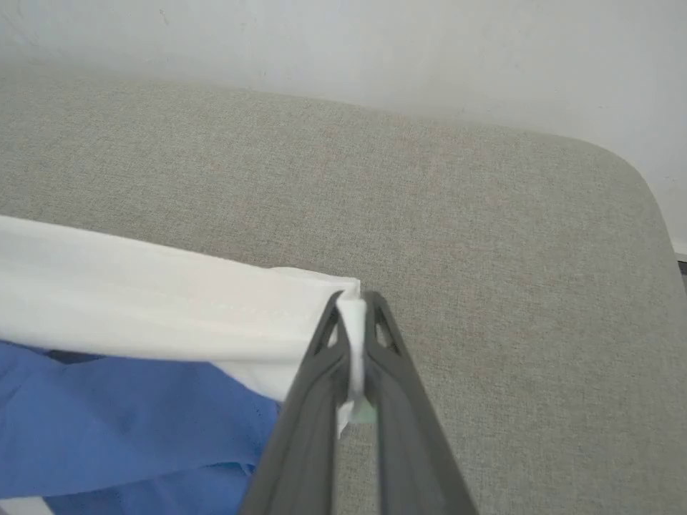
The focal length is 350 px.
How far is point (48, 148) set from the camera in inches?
12.35

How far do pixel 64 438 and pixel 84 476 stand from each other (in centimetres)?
2.0

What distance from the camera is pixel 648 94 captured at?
1.269 feet

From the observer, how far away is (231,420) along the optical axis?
0.553 ft

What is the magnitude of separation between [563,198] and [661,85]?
23.5cm

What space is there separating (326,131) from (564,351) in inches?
10.42

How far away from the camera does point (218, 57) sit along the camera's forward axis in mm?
478

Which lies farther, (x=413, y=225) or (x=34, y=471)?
(x=413, y=225)

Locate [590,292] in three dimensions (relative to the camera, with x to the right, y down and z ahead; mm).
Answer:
(182, 26, 252)

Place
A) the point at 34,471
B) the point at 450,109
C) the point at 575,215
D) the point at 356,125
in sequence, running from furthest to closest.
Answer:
the point at 450,109
the point at 356,125
the point at 575,215
the point at 34,471

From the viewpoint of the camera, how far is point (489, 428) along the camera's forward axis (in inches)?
8.03

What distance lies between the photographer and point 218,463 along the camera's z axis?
0.158m

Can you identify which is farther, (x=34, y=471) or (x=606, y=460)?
(x=606, y=460)

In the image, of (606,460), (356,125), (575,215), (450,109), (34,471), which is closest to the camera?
(34,471)

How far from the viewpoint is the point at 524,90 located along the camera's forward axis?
0.422m

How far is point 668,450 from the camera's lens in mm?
204

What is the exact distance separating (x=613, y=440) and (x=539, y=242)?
0.141 m

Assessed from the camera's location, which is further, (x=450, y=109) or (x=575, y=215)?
(x=450, y=109)

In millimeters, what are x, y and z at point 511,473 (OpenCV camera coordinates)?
(95, 122, 194)

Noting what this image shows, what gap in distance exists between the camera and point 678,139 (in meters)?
0.424

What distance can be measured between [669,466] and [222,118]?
1.425 feet

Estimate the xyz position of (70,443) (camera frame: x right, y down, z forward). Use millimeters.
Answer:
(-122, 83, 158)

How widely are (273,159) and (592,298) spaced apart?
27.5 centimetres
